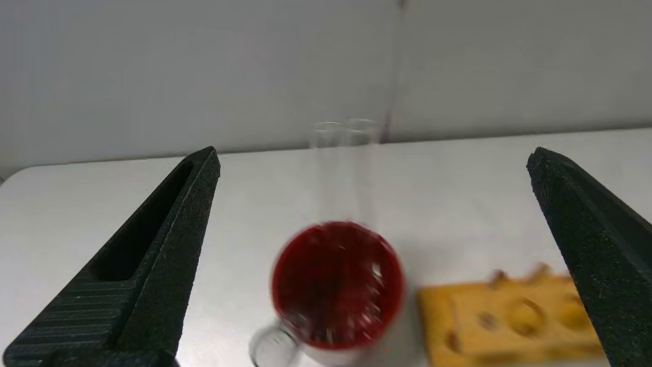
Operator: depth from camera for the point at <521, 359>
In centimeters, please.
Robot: 28.9
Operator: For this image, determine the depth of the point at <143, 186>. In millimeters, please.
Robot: 403
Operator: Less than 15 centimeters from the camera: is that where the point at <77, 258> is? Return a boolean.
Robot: false
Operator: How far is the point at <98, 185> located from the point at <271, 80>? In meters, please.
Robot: 0.213
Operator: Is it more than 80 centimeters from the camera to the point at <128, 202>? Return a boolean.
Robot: false
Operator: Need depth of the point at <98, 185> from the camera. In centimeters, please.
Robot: 40.7
